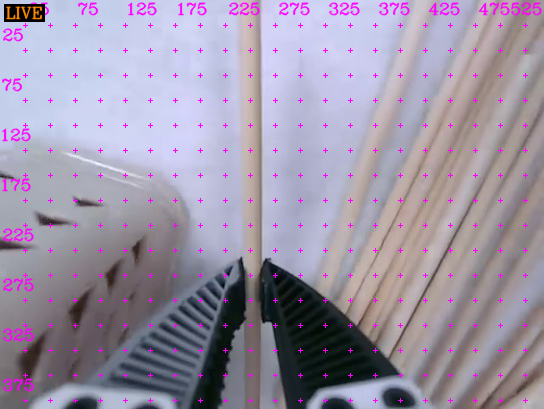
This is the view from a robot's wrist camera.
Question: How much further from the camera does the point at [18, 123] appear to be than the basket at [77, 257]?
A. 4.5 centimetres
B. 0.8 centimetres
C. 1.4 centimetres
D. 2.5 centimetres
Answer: A. 4.5 centimetres

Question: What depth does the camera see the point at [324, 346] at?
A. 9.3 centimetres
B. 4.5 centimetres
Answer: A. 9.3 centimetres

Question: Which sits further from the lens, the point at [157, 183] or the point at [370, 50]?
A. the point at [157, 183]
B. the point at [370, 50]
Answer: A. the point at [157, 183]

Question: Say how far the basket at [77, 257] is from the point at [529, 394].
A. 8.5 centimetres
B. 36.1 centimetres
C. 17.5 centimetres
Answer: C. 17.5 centimetres

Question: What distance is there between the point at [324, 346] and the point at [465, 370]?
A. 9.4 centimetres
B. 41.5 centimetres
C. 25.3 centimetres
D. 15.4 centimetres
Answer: A. 9.4 centimetres

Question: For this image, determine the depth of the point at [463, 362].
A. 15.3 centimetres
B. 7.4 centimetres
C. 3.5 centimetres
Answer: A. 15.3 centimetres

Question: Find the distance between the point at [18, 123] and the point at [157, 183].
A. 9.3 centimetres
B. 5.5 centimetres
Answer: B. 5.5 centimetres

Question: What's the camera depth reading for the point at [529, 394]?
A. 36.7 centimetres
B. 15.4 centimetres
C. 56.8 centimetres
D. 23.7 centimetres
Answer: B. 15.4 centimetres

